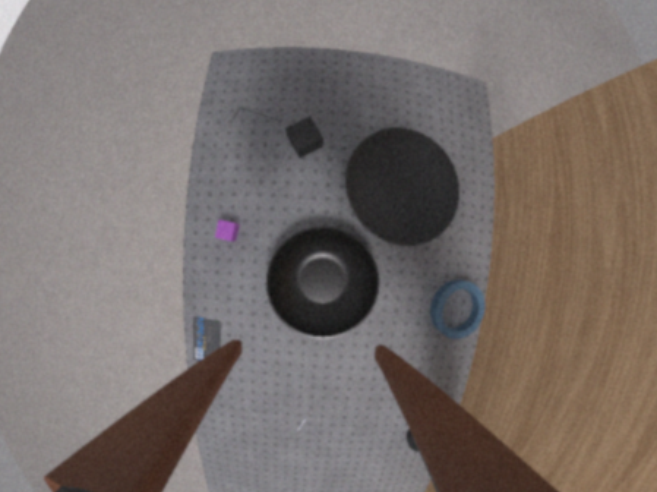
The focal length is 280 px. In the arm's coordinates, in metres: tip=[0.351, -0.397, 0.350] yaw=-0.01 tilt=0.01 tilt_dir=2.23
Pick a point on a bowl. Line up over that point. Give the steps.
Bowl: at (322, 283)
Spot straight below the gripper: (312, 280)
Offset right in the picture: about 0.016 m
Offset up in the picture: about -0.004 m
Picture right, in the arm's axes = (cos(yaw), sin(yaw)) = (cos(-0.01), sin(-0.01)) = (1.000, -0.010)
Picture up, in the arm's axes = (-sin(yaw), cos(yaw)) = (0.010, 1.000)
Move = offset right * picture right + offset up * picture up = 0.016 * (1.000, -0.010) + (-0.004) * (0.010, 1.000) = (0.016, -0.004) m
Target = tip + move = (0.351, -0.397) + (0.016, -0.004) = (0.367, -0.401) m
Distance to move = sqrt(0.016^2 + (-0.004)^2) = 0.016 m
Lined up to begin with (within 0.02 m)? 0.016 < 0.02, so yes
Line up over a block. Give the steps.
Block: at (227, 230)
Spot straight below the gripper: (312, 280)
Offset right in the picture: about -0.133 m
Offset up in the picture: about 0.076 m
Picture right, in the arm's axes = (cos(yaw), sin(yaw)) = (cos(-0.01), sin(-0.01)) = (1.000, -0.010)
Picture up, in the arm's axes = (-sin(yaw), cos(yaw)) = (0.010, 1.000)
Move = offset right * picture right + offset up * picture up = -0.133 * (1.000, -0.010) + 0.076 * (0.010, 1.000) = (-0.132, 0.077) m
Target = tip + move = (0.351, -0.397) + (-0.132, 0.077) = (0.219, -0.320) m
Distance to move = sqrt((-0.132)^2 + 0.077^2) = 0.153 m
Lined up to begin with (within 0.02 m)? 0.153 >= 0.02, so no
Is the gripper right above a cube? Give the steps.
Cube: at (305, 136)
Spot straight below the gripper: (312, 280)
Offset right in the picture: about -0.019 m
Offset up in the picture: about 0.219 m
Picture right, in the arm's axes = (cos(yaw), sin(yaw)) = (cos(-0.01), sin(-0.01)) = (1.000, -0.010)
Picture up, in the arm's axes = (-sin(yaw), cos(yaw)) = (0.010, 1.000)
Move = offset right * picture right + offset up * picture up = -0.019 * (1.000, -0.010) + 0.219 * (0.010, 1.000) = (-0.017, 0.219) m
Target = tip + move = (0.351, -0.397) + (-0.017, 0.219) = (0.334, -0.178) m
Distance to move = sqrt((-0.017)^2 + 0.219^2) = 0.220 m
Lined up (within 0.02 m)? 0.220 >= 0.02, so no
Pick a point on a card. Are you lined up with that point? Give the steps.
Card: at (205, 337)
Spot straight below the gripper: (312, 280)
Offset right in the picture: about -0.187 m
Offset up in the picture: about -0.110 m
Picture right, in the arm's axes = (cos(yaw), sin(yaw)) = (cos(-0.01), sin(-0.01)) = (1.000, -0.010)
Picture up, in the arm's axes = (-sin(yaw), cos(yaw)) = (0.010, 1.000)
Move = offset right * picture right + offset up * picture up = -0.187 * (1.000, -0.010) + (-0.110) * (0.010, 1.000) = (-0.188, -0.108) m
Target = tip + move = (0.351, -0.397) + (-0.188, -0.108) = (0.163, -0.505) m
Distance to move = sqrt((-0.188)^2 + (-0.108)^2) = 0.217 m
Lined up (within 0.02 m)? 0.217 >= 0.02, so no
